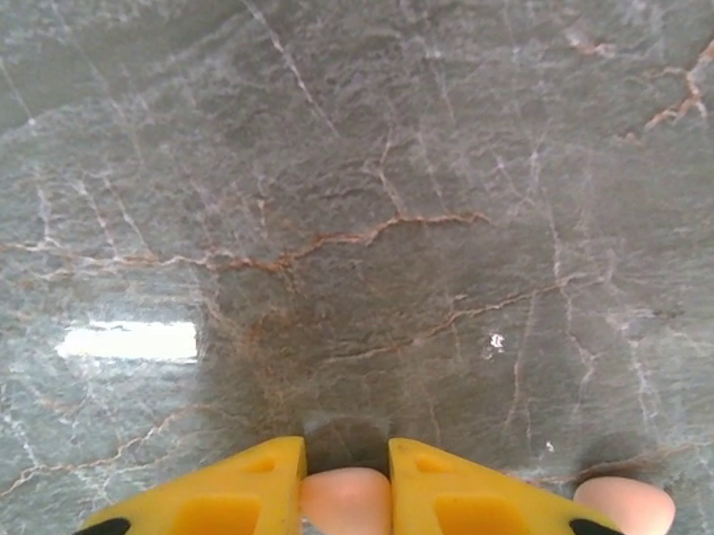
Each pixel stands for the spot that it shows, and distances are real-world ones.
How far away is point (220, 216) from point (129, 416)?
0.041 meters

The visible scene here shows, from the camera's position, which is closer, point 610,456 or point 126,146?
point 126,146

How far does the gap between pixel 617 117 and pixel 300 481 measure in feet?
0.233

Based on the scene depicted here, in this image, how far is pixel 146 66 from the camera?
0.066 metres

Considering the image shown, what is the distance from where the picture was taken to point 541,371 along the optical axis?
0.087 metres

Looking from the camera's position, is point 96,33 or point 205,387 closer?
point 96,33

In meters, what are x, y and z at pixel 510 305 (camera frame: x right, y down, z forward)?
(0.024, 0.006, 0.082)

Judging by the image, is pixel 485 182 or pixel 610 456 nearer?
pixel 485 182

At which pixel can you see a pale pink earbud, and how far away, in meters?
[345, 508], 0.087 meters

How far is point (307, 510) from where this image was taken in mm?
89

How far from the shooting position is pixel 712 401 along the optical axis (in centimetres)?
9.1

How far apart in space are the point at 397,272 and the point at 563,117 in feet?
0.105

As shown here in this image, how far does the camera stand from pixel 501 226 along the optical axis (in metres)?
0.077

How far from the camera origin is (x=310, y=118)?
70mm

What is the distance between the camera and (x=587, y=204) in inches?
2.99

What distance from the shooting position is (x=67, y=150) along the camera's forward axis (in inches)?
2.75

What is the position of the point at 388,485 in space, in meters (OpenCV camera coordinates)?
(0.006, 0.039, 0.091)

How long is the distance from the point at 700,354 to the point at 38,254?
10.8 cm
